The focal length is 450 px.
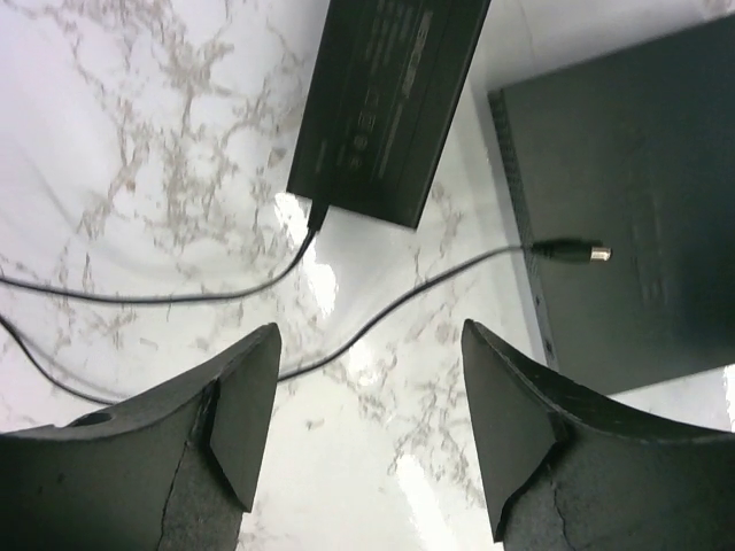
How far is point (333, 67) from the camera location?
17.1cm

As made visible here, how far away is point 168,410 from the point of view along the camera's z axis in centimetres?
7.7

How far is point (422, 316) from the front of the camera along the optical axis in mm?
241

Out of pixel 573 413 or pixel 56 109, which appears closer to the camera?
pixel 573 413

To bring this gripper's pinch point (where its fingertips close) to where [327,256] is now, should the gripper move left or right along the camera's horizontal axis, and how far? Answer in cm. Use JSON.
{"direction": "left", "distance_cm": 2.2}

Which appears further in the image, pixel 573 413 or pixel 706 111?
pixel 706 111

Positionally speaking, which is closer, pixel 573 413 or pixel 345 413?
pixel 573 413

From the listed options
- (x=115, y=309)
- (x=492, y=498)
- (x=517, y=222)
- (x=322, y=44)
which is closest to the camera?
(x=492, y=498)

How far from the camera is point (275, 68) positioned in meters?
0.20

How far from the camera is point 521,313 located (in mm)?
239

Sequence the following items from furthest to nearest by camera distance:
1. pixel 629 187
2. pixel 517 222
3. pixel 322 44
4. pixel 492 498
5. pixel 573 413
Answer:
pixel 517 222, pixel 629 187, pixel 322 44, pixel 492 498, pixel 573 413

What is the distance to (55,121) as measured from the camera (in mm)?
214

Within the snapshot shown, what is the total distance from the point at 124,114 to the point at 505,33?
7.11 inches

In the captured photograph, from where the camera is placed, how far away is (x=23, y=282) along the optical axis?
23.9 centimetres

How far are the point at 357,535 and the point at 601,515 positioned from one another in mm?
266

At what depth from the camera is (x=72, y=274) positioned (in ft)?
0.78

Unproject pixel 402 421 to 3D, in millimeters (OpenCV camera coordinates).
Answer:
(16, 84, 262)

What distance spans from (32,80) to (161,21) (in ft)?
0.23

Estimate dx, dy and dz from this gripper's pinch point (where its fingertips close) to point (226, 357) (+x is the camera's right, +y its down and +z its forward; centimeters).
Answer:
(-3.4, 0.1, -3.9)

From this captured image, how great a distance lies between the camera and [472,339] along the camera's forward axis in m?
0.13

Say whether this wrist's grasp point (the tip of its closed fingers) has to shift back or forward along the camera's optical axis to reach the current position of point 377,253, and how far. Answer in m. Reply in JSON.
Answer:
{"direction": "forward", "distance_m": 0.082}

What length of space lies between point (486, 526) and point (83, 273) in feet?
0.92

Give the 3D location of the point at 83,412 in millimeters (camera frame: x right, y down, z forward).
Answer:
(-172, 80, 264)

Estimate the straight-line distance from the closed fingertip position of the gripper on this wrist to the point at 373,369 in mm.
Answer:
107

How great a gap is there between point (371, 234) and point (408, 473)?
0.491ft

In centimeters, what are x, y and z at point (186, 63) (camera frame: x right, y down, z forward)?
(-8.6, -9.8, 20.5)
